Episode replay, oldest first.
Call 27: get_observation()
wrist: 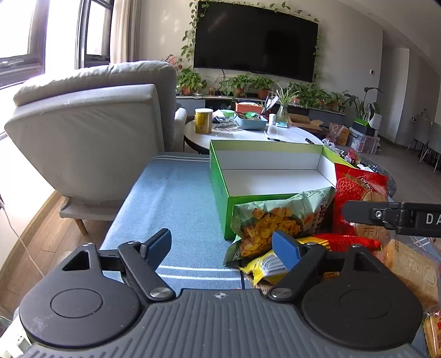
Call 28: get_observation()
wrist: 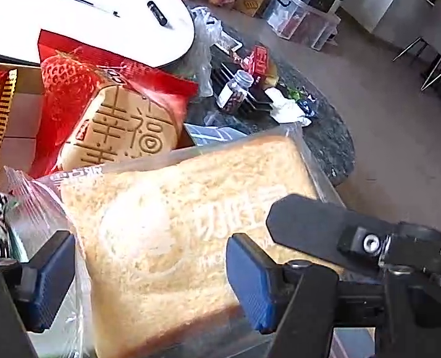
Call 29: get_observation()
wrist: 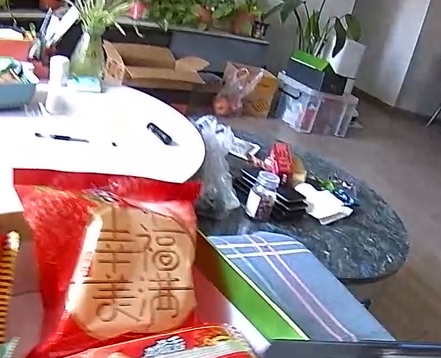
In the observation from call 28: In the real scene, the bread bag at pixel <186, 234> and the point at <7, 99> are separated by 0.19 m, point to point.
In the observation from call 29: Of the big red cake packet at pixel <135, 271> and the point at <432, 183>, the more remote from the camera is the point at <432, 183>.
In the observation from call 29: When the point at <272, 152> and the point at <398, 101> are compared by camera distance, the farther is the point at <398, 101>.
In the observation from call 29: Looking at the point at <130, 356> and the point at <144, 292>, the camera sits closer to the point at <130, 356>.
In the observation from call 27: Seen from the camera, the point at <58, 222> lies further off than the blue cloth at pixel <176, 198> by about 0.56 m.
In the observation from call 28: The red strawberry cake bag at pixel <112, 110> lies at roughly 0.28 m from the camera.
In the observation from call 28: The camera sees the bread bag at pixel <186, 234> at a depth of 0.16 m.
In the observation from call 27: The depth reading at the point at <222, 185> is 0.27 m.
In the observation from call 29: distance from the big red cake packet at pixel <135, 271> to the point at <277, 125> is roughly 2.56 m
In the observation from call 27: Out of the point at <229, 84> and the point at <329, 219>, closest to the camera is the point at <329, 219>.
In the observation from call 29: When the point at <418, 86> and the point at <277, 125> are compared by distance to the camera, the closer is the point at <277, 125>.
